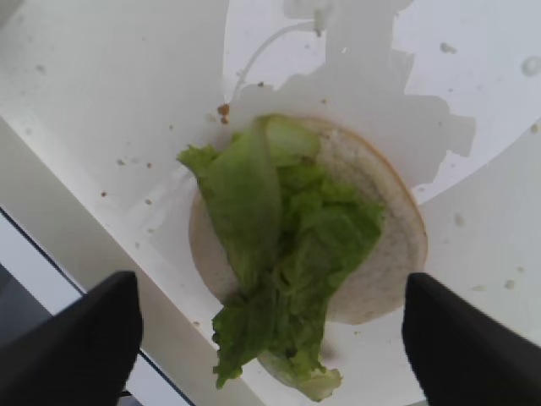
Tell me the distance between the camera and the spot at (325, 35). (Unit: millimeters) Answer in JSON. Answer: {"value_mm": 136}
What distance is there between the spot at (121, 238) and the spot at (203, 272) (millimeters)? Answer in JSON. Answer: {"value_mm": 44}
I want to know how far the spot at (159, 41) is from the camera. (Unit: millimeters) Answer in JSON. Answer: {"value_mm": 146}
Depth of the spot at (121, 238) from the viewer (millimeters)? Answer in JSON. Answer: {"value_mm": 187}
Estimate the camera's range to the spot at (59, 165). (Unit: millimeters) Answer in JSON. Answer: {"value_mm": 176}
